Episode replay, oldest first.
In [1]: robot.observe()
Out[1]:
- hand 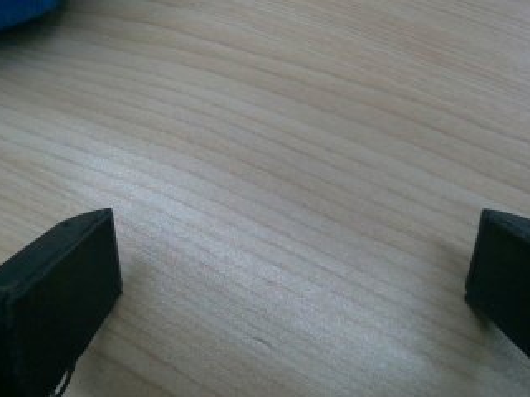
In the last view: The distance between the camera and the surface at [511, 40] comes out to 0.139 meters.
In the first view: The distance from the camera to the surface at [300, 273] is 0.099 meters.
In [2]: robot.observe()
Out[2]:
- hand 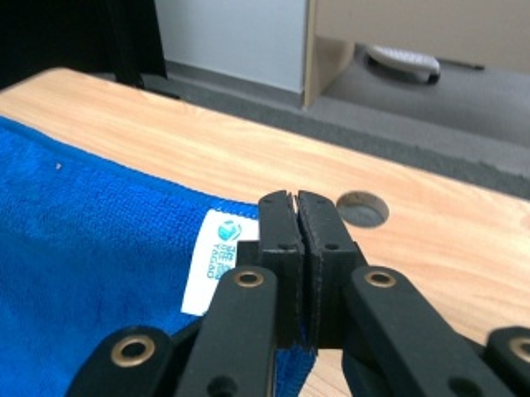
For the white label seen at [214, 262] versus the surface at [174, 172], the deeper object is the surface at [174, 172].
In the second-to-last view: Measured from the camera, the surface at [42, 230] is 0.104 meters away.
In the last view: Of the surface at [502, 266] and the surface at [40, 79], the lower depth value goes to the surface at [502, 266].
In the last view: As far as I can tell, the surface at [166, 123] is 0.461 meters from the camera.
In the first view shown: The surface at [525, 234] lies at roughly 0.070 meters from the camera.
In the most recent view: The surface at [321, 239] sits 0.081 meters from the camera.
